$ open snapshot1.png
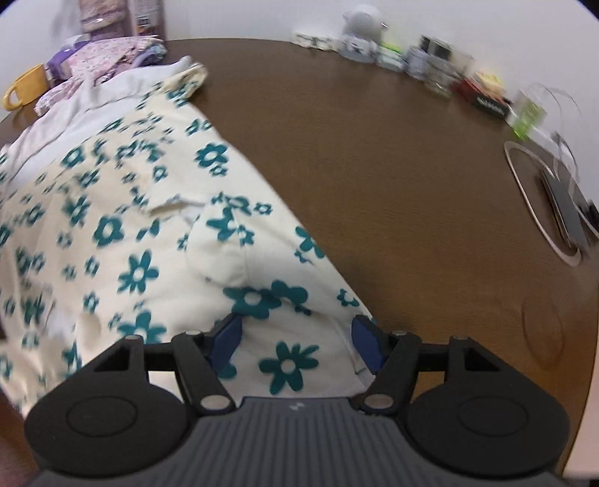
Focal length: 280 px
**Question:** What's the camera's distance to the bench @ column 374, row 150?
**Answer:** 289 millimetres

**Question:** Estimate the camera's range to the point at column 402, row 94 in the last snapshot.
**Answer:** 401 millimetres

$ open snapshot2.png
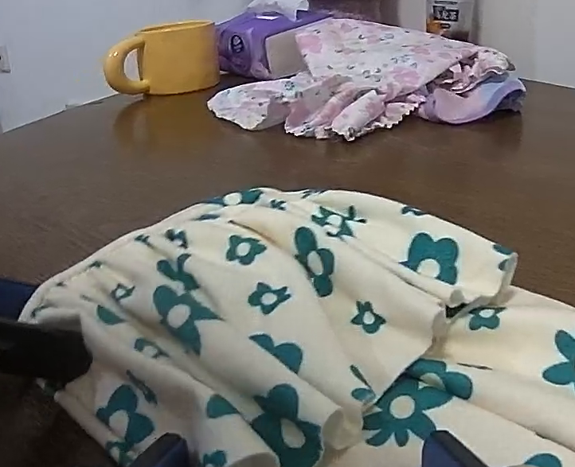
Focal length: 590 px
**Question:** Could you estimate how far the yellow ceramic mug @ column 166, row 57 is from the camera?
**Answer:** 653 millimetres

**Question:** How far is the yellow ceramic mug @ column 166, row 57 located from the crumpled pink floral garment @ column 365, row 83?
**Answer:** 263 millimetres

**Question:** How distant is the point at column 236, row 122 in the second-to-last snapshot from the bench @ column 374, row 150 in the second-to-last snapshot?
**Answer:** 161 millimetres

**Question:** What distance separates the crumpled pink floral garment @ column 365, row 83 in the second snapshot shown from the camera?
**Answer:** 504 millimetres

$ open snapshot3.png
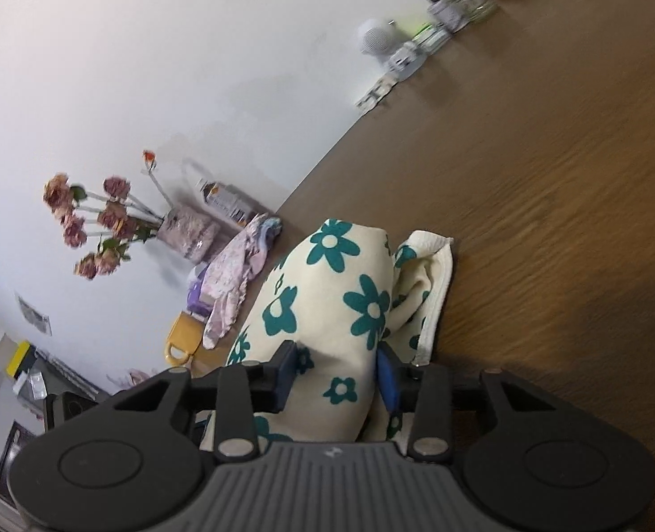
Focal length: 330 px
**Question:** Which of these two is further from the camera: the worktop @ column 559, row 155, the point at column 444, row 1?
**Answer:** the point at column 444, row 1

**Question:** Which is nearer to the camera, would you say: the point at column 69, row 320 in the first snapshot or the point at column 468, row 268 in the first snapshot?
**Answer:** the point at column 69, row 320 in the first snapshot

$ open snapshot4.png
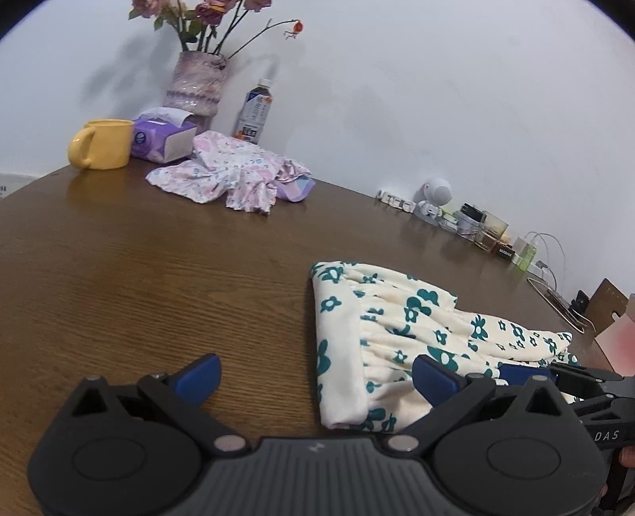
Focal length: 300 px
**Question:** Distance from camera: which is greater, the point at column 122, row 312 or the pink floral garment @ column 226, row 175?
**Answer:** the pink floral garment @ column 226, row 175

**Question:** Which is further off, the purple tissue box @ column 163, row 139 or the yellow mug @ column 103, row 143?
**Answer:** the purple tissue box

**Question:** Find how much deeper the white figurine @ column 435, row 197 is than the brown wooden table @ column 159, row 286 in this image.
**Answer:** 556 millimetres

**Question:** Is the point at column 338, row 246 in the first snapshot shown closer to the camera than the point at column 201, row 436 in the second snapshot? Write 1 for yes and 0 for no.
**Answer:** 0

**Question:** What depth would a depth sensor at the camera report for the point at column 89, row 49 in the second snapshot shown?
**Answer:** 1342 millimetres

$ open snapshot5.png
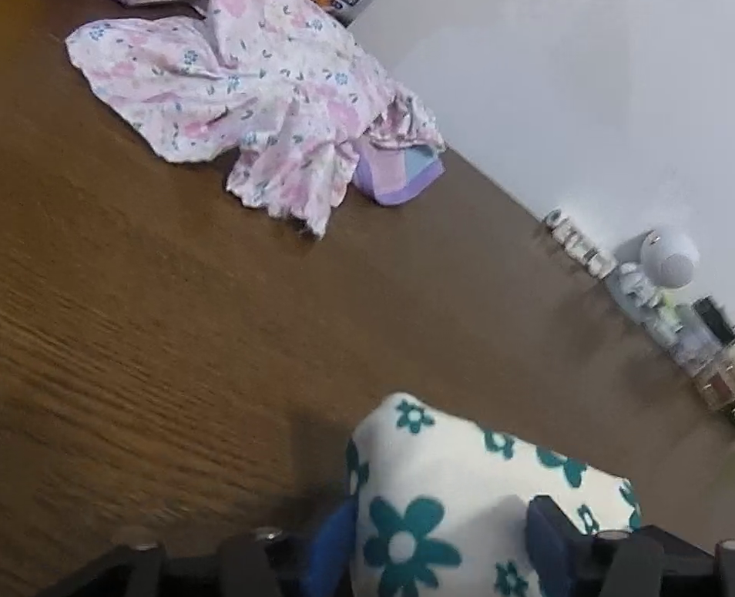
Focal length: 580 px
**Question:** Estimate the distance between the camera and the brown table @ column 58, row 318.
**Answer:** 175 millimetres

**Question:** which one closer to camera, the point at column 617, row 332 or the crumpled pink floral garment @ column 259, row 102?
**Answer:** the crumpled pink floral garment @ column 259, row 102

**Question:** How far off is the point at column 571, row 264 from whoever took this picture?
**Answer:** 682 millimetres

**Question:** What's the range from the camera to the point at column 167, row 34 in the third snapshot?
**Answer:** 565 millimetres

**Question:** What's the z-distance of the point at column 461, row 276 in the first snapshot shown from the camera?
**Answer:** 211 millimetres

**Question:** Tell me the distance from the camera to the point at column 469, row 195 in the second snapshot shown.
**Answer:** 353 millimetres

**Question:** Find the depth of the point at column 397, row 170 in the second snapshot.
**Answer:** 393 millimetres

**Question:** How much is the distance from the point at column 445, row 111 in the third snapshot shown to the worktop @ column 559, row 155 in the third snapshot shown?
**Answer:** 196 millimetres

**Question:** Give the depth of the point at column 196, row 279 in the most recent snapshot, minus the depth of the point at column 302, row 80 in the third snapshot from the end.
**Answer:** -406 millimetres

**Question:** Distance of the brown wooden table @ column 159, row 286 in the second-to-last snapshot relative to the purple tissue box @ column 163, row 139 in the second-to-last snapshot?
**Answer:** 381 millimetres

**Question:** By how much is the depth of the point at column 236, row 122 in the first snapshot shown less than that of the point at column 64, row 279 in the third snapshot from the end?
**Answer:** 1007 millimetres

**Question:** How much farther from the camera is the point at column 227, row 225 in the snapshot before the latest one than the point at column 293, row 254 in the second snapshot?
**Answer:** 104 millimetres

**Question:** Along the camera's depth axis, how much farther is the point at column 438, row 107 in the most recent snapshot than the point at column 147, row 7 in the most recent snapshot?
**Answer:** 264 millimetres

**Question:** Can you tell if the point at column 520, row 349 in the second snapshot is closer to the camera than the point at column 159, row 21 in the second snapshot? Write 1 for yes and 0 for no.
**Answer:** 1

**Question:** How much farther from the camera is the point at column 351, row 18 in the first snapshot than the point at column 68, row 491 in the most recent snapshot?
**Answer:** 279 millimetres

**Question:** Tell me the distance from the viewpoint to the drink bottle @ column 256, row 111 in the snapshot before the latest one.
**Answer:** 579 millimetres

